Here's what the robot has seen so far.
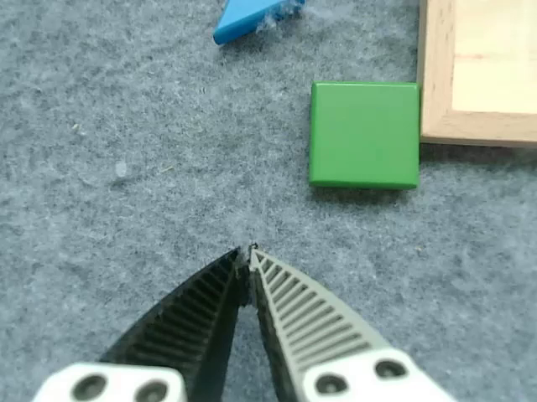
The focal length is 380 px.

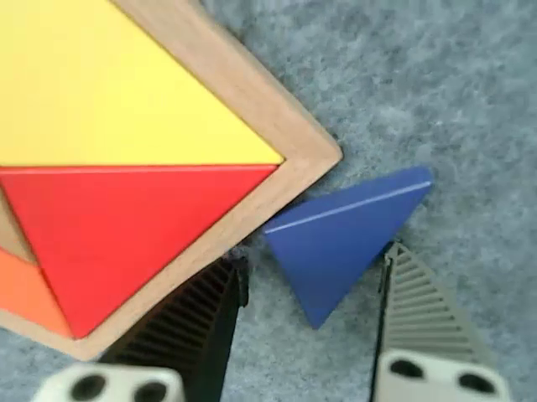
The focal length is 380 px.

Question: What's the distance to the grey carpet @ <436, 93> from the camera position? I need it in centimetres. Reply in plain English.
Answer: It's roughly 9.1 centimetres from the lens.

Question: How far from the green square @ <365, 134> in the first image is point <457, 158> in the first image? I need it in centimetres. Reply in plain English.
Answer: Approximately 3.5 centimetres.

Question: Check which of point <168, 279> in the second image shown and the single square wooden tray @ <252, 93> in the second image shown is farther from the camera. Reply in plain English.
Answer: Point <168, 279> in the second image shown is further away.

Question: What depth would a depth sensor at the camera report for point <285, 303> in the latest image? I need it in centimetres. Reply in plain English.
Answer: About 13.4 centimetres from the camera.

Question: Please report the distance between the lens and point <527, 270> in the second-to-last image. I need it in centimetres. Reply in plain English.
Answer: Close to 12.7 centimetres.

